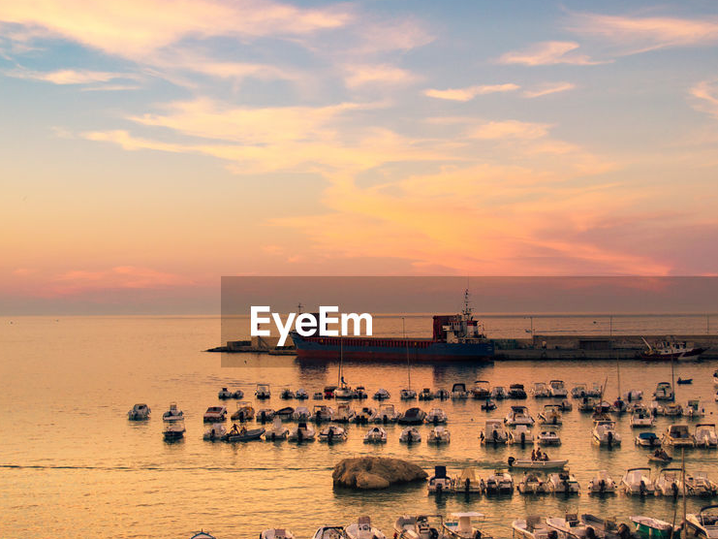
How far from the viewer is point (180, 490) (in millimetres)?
59430

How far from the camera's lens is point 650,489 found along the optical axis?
52.5 metres

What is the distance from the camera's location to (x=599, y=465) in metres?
64.3

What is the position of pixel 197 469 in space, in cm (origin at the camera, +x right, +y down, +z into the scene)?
(-1423, 1785, 6708)

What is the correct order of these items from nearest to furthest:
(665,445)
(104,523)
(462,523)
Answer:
1. (462,523)
2. (104,523)
3. (665,445)

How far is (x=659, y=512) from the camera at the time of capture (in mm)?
47910

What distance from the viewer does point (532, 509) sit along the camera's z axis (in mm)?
49971

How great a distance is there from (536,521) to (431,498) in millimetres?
12229

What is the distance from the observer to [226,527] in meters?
48.1

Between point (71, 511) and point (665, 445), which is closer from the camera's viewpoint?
point (71, 511)

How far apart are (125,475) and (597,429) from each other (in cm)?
4519

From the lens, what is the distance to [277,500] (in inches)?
2145

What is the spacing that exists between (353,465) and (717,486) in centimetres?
2721

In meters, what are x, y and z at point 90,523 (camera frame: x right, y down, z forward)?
(-17.86, 17.06, 50.89)

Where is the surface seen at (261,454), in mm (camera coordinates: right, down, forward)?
(-9436, 18101, 73409)

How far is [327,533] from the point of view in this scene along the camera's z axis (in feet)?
138

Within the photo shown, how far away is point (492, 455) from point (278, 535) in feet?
107

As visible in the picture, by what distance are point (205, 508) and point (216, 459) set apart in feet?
61.4

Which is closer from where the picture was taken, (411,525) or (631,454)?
(411,525)

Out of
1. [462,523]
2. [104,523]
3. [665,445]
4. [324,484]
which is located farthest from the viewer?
[665,445]

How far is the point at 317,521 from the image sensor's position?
48883 millimetres

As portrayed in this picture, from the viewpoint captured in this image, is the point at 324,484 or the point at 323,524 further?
the point at 324,484

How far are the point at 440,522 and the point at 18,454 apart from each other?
51179 millimetres
